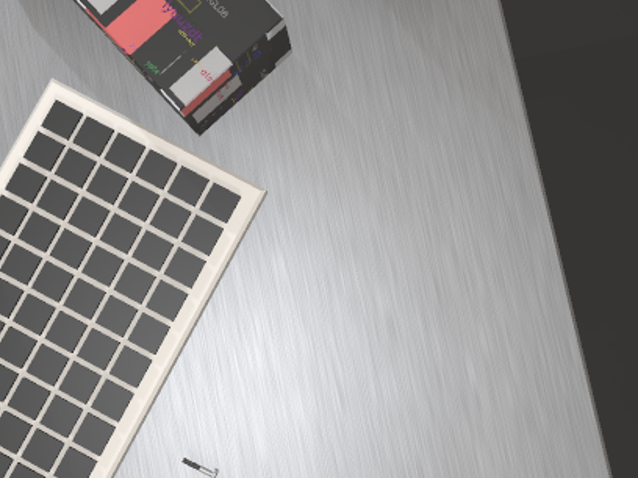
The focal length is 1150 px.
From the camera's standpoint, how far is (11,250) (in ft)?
1.95

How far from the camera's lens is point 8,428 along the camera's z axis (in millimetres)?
586

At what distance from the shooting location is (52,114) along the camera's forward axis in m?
0.60

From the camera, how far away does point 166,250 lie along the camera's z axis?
0.59 metres

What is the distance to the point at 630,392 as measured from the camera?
150.9 centimetres

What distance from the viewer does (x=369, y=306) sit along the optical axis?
1.977 feet

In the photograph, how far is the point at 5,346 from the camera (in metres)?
0.59

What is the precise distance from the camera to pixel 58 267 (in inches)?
23.37

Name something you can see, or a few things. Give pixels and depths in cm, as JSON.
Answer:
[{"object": "keyboard", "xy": [30, 355], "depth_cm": 59.3}]
